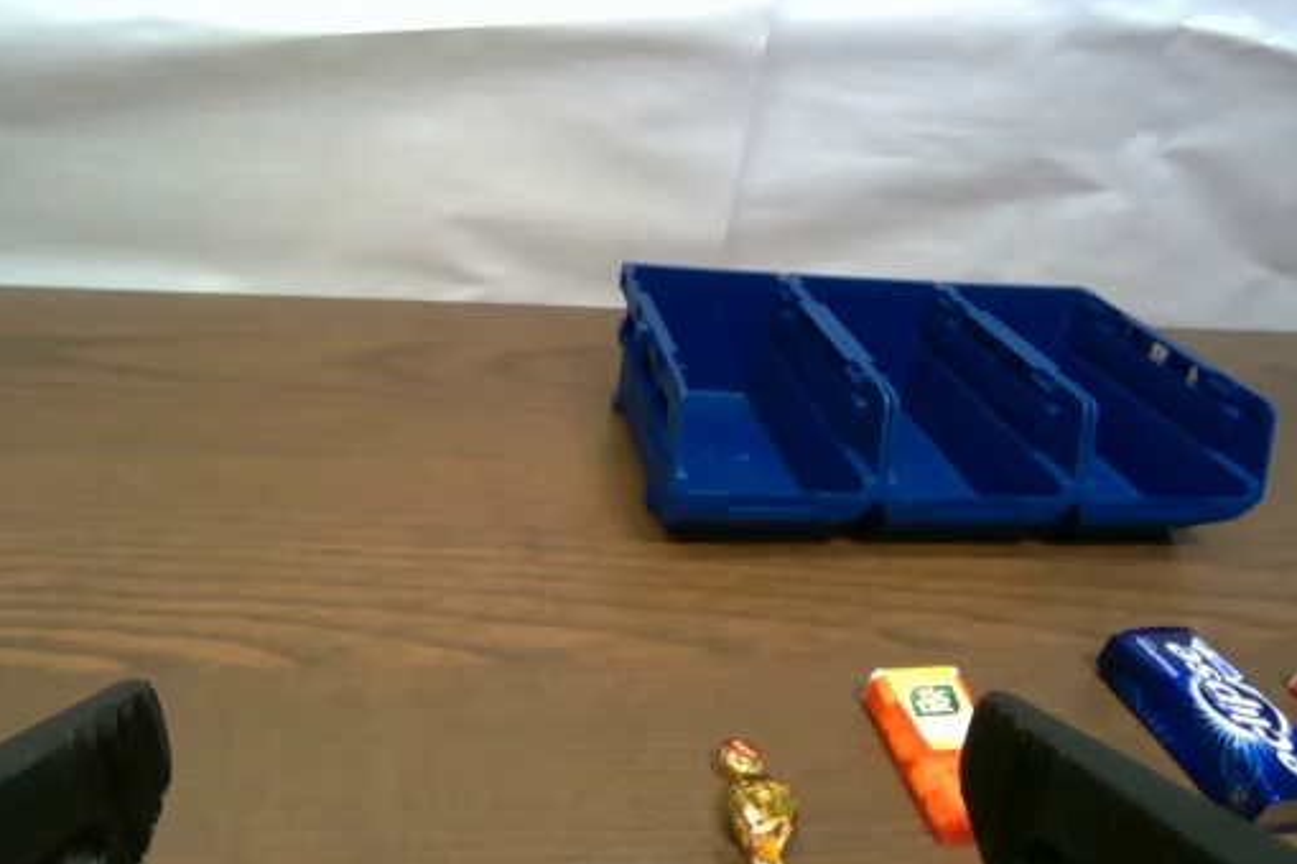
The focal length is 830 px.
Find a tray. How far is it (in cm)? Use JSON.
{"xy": [755, 460], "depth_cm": 45.7}
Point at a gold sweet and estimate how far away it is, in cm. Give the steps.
Pixel: (755, 804)
Edges: (727, 819), (795, 810)
Size in the image = √((795 − 727)² + (819 − 810)²) = 69 px
Physical size ≈ 2.2 cm
Distance = focal length × physical size / size in the image = 830 × 2.2 / 69 = 26.5 cm
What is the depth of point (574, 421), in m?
0.483
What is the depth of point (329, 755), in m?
0.280
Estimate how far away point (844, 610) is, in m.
0.363
